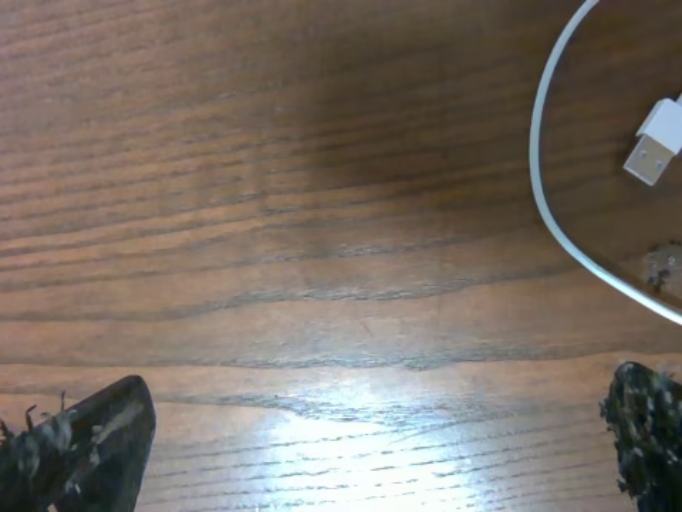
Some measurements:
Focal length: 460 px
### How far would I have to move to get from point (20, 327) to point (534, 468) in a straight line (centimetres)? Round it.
21 cm

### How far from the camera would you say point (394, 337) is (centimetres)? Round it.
17 cm

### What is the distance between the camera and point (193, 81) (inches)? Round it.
7 in

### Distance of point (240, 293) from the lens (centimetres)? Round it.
18 cm

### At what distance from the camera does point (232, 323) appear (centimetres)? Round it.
18 cm

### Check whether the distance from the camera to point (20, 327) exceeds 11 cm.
yes

